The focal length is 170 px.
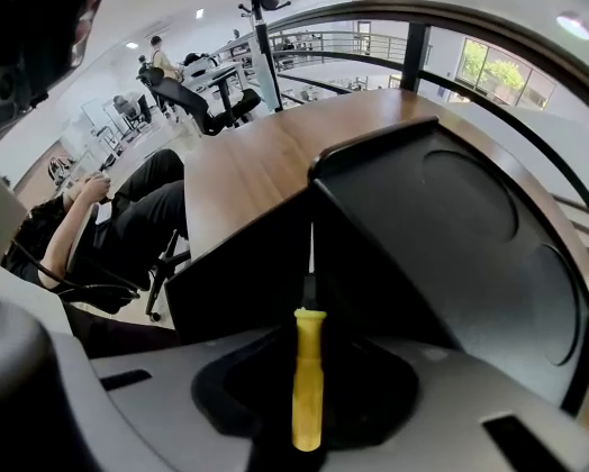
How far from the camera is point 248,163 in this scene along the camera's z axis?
0.793 feet

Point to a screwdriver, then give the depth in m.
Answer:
(307, 377), 0.082 m

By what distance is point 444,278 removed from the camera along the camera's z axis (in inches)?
2.33

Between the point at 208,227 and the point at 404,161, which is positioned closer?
the point at 404,161

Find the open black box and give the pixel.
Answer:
[476, 219]

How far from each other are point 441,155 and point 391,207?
0.252ft

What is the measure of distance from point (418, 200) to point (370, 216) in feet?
0.106

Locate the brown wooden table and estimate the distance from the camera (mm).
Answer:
(252, 163), 241 mm

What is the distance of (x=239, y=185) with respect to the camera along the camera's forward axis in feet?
0.722

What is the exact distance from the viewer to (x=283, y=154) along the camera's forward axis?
239mm

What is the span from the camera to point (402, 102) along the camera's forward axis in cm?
30.9

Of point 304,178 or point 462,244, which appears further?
point 304,178

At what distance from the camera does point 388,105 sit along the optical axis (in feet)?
0.988

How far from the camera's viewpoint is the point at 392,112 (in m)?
0.279

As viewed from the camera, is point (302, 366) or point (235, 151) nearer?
point (302, 366)

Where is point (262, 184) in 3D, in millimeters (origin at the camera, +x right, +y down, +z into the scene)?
(-41, -65, 213)

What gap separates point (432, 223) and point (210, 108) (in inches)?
77.95

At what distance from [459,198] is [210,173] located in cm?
29.9

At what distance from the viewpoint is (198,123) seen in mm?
1346

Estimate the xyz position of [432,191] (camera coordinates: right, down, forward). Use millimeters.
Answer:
(82, -28, 83)
